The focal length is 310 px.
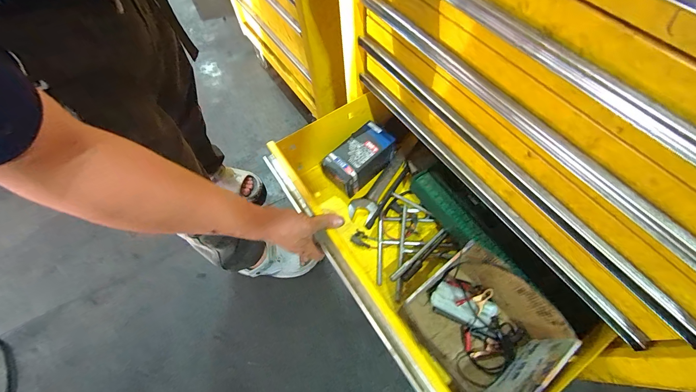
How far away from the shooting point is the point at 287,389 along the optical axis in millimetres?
875

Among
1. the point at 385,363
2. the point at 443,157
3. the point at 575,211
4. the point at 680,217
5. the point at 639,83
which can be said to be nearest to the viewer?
the point at 639,83

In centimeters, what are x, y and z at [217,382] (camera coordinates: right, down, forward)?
(-37.4, 53.4, 88.2)

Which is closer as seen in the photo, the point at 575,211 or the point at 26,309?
the point at 575,211

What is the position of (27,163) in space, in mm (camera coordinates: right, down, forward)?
(-248, -25, 238)

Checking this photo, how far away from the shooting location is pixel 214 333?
0.960 metres

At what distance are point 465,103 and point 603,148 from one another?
0.571 feet

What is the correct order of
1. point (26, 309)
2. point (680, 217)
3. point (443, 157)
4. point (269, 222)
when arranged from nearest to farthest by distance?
1. point (680, 217)
2. point (269, 222)
3. point (443, 157)
4. point (26, 309)

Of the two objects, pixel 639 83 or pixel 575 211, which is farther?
pixel 575 211

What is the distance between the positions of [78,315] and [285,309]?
0.678 m

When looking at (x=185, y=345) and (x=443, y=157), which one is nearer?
(x=443, y=157)

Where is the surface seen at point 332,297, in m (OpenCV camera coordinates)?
(-0.051, 0.323, 0.980)

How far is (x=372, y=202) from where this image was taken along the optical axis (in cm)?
67.4

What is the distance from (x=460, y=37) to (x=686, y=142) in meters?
0.241

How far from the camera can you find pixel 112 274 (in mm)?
1068

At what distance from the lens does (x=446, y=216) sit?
59.3 centimetres

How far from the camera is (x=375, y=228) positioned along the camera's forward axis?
657 millimetres

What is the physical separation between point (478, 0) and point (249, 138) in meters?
1.113

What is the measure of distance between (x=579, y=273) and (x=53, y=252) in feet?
5.014

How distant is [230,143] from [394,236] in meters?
0.910

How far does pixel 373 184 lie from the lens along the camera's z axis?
0.696m

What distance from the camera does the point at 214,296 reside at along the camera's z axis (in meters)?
1.021

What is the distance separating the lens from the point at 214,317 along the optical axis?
0.988m
